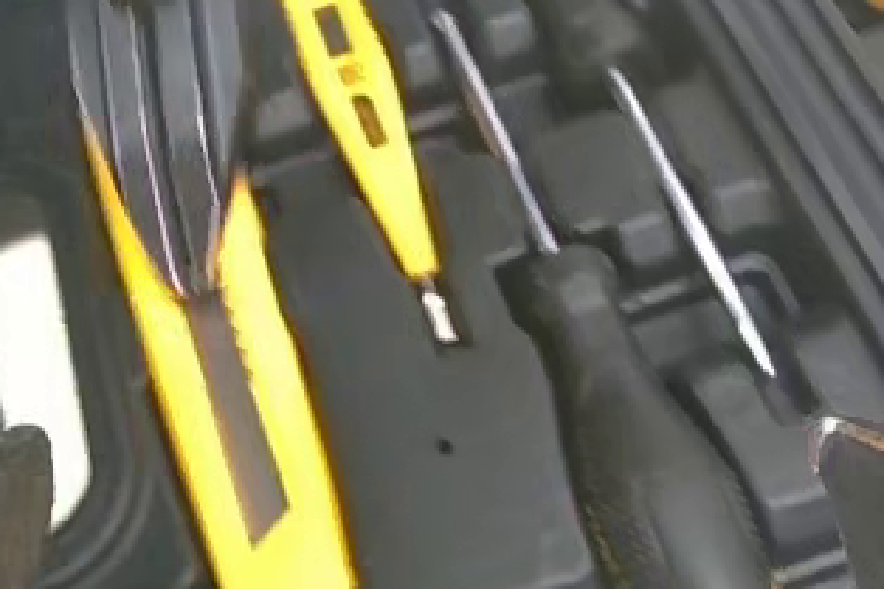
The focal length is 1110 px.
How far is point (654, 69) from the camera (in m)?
0.231
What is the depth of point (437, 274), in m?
0.219
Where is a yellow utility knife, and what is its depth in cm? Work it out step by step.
Position in the image: (344, 60)
Edge pixels: (333, 134), (402, 107)
Apparent size = √((402 − 333)² + (134 − 107)²) = 74 px
Physical size ≈ 1.6 cm
Depth = focal length × physical size ÷ apparent size = 1110 × 1.6 ÷ 74 = 24.0 cm
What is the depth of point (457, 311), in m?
0.215
